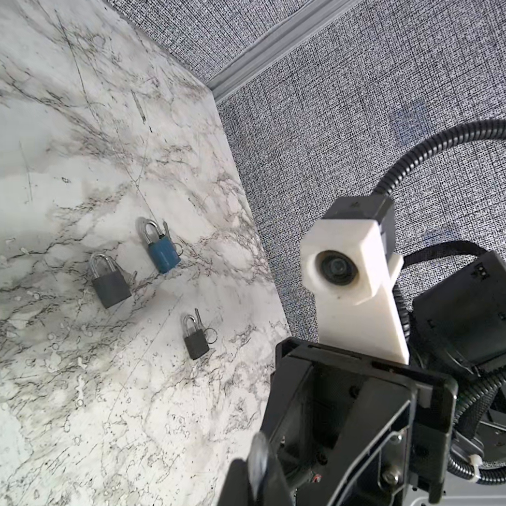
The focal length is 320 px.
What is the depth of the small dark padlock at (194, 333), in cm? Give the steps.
Actual span ≈ 5.5 cm
Opposite edges: (190, 314), (199, 357)
Span in the image = sqrt((199 - 190)^2 + (357 - 314)^2) = 44 px
Depth = focal length * actual span / span in the image = 320 * 5.5 / 44 = 40.0 cm
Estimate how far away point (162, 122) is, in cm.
50.5
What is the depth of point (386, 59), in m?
0.65
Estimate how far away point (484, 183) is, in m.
0.61
